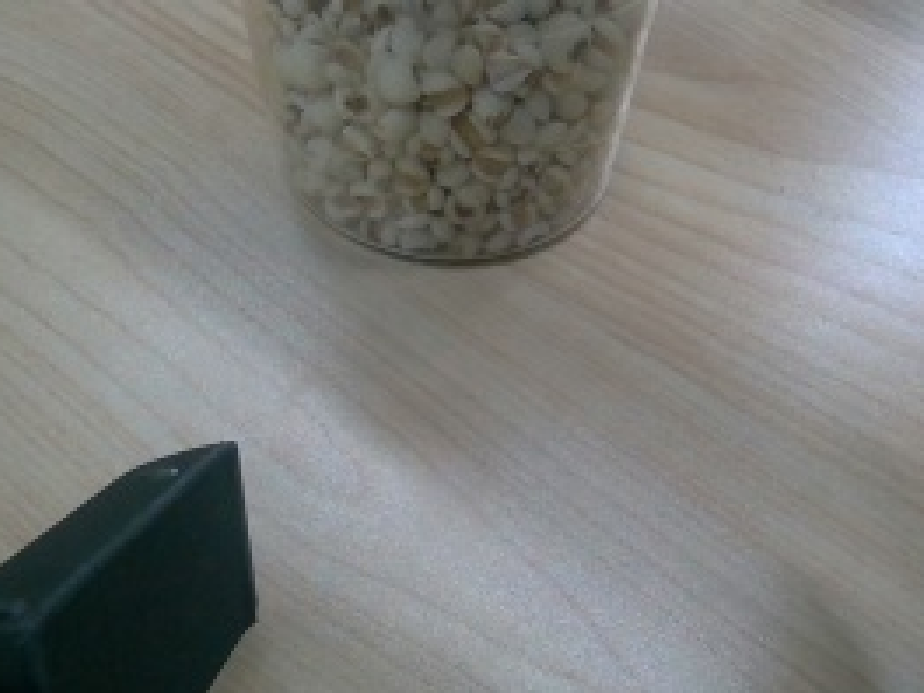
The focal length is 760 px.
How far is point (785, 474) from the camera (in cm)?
12.6
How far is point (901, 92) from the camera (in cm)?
18.0
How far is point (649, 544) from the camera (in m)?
0.12
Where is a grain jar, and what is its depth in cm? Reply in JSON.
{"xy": [449, 120], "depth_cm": 11.3}
